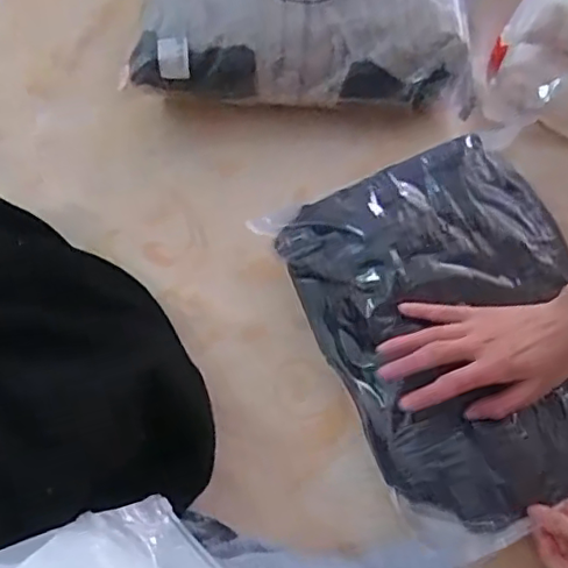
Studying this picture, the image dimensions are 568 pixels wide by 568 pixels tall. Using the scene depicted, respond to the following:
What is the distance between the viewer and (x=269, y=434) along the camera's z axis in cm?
60.8

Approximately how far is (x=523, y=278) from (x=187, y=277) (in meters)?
0.325

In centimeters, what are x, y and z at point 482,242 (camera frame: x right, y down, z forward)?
(18.1, -3.5, 62.7)

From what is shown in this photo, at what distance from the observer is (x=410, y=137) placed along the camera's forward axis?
2.458 feet

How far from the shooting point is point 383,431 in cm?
57.5

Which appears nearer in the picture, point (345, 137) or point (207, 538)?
point (207, 538)

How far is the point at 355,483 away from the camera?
1.904 feet

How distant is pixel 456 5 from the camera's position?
75.5cm

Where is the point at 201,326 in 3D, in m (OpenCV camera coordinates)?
(-0.083, 0.044, 0.669)

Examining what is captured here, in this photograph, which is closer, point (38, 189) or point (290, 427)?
point (290, 427)

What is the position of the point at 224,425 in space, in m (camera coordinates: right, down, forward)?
(-0.057, 0.135, 0.621)

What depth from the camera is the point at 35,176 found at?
737 mm

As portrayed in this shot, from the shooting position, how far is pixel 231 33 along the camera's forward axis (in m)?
0.714

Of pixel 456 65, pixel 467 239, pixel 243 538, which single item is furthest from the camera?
pixel 456 65

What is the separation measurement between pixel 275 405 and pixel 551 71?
0.444m

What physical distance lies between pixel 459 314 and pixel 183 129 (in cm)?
37.4

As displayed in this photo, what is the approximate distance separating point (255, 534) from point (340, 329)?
0.199m

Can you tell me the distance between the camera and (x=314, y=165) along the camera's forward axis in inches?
29.37

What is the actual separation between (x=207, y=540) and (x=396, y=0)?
56.2cm

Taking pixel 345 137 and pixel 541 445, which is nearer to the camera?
pixel 541 445

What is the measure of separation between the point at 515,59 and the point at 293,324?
0.372m

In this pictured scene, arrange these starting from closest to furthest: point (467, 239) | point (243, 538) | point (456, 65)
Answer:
point (243, 538) → point (467, 239) → point (456, 65)

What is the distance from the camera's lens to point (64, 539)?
44.2 cm
